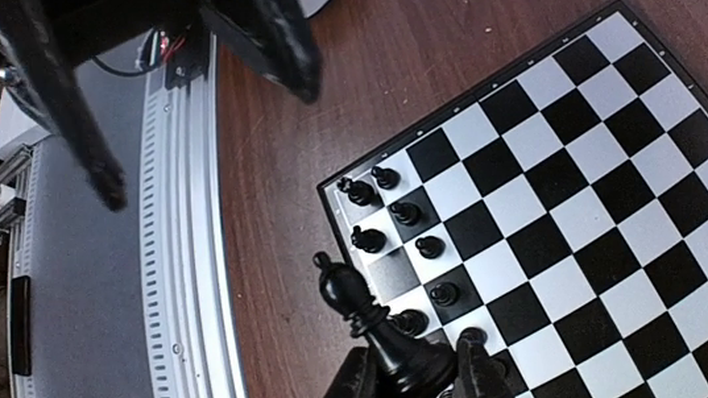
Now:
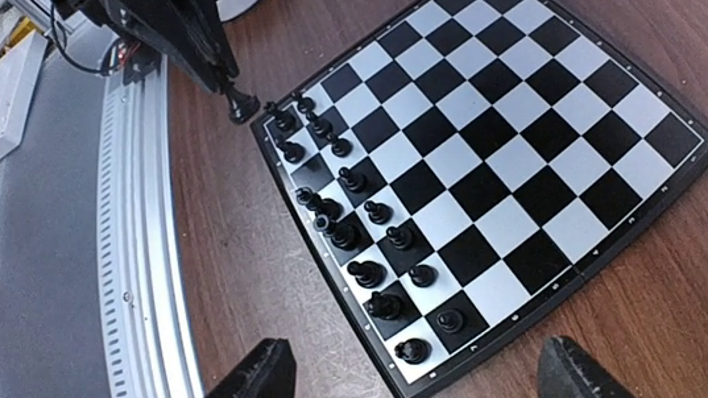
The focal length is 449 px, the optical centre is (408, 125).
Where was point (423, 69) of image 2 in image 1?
[537, 158]
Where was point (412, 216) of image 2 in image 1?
[508, 347]
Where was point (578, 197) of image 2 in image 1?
[690, 352]
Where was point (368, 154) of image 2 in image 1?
[463, 262]
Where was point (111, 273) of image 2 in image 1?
[158, 315]
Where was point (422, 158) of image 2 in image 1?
[527, 280]
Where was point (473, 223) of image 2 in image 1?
[575, 367]
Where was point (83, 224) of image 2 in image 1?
[126, 250]
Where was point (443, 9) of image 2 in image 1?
[565, 73]
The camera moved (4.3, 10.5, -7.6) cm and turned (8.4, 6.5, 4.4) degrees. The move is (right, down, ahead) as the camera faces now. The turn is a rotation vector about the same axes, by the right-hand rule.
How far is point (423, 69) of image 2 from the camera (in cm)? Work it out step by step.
Match in image 1: (537, 158)
Lens distortion: small
Corrected for the turn = (537, 158) rotated by (-8.4, -6.5, -4.4) degrees = (490, 216)
Disparity in y = 216 - 69 = 147 px
Pixels from centre = 216 - 125 = 91 px
Depth = (focal length * move down - pixels from centre * move ahead) / disparity = (449 * 10.5 - 91 * (-7.6)) / 147 = (4714.5 - (-691.6)) / 147 = 5406.1 / 147 = 36.8 cm
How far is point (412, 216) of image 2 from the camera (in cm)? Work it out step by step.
Match in image 1: (508, 347)
Lens distortion: too large to triangulate
Depth: about 30.8 cm
